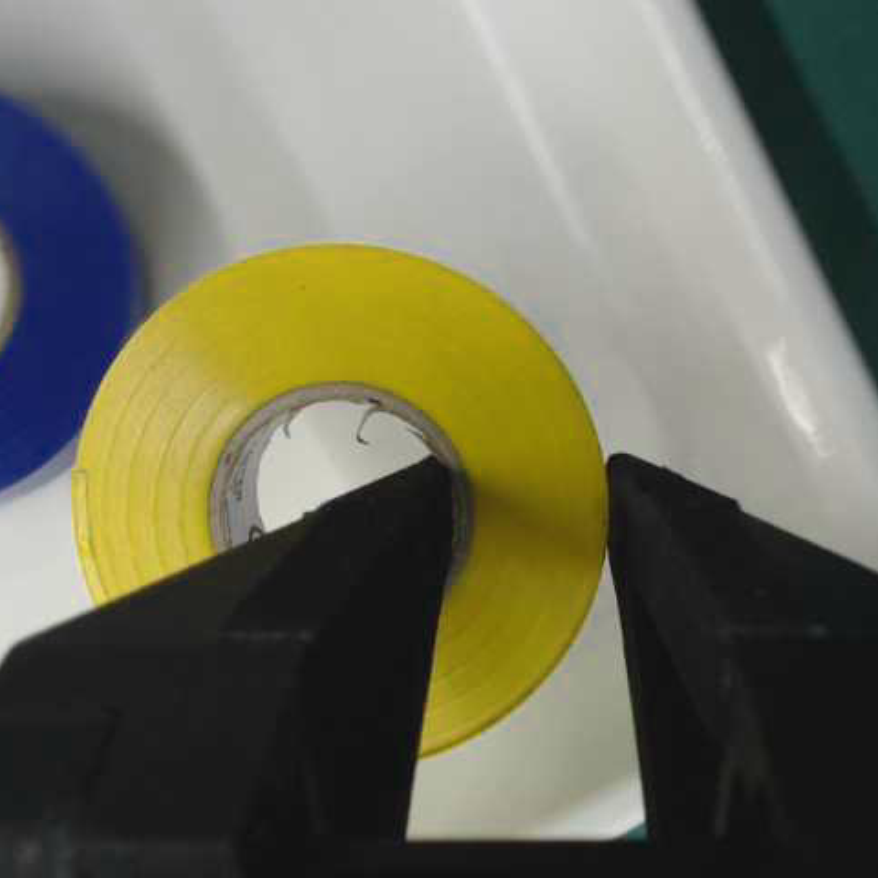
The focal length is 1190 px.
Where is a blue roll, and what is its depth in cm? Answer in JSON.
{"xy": [17, 172], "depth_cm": 20.7}
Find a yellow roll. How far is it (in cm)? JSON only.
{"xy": [286, 330], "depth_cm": 14.7}
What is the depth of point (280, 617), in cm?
9.5
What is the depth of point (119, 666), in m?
0.084
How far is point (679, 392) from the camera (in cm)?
23.8
